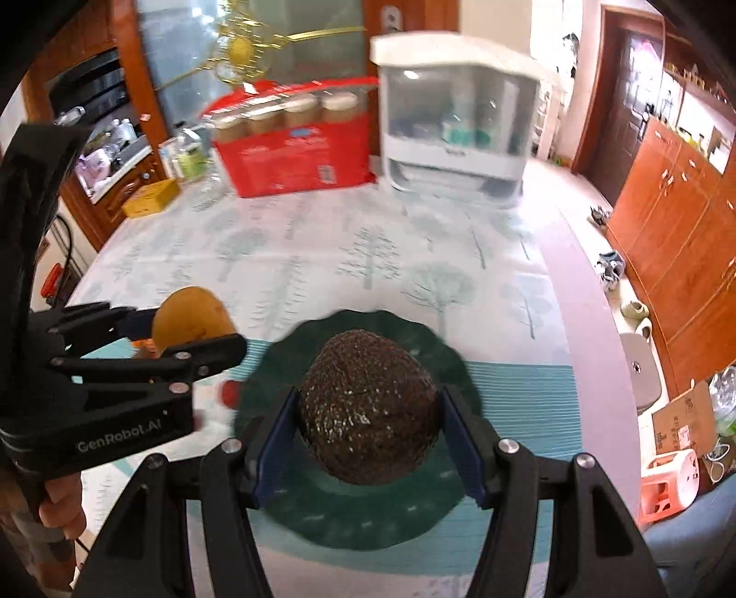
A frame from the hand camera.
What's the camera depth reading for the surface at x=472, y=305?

about 33.8 centimeters

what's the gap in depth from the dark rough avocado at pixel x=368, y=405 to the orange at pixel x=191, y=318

about 3.7 centimeters

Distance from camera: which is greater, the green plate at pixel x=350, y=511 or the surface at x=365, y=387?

the green plate at pixel x=350, y=511

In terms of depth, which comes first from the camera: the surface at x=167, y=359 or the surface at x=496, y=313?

the surface at x=167, y=359

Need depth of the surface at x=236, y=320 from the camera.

about 34.5 centimeters

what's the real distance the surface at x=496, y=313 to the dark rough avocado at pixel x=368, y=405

about 29.0 centimeters

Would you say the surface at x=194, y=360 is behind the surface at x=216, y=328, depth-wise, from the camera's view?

no

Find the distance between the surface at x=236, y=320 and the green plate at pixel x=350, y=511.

about 27.0 centimeters

